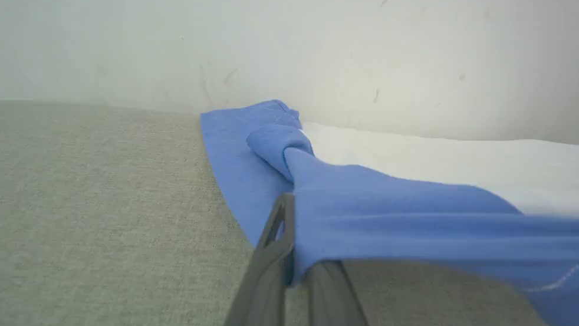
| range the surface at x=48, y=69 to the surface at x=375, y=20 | 461 mm |
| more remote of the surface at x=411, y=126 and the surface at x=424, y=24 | the surface at x=411, y=126 |
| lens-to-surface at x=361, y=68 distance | 406 mm |
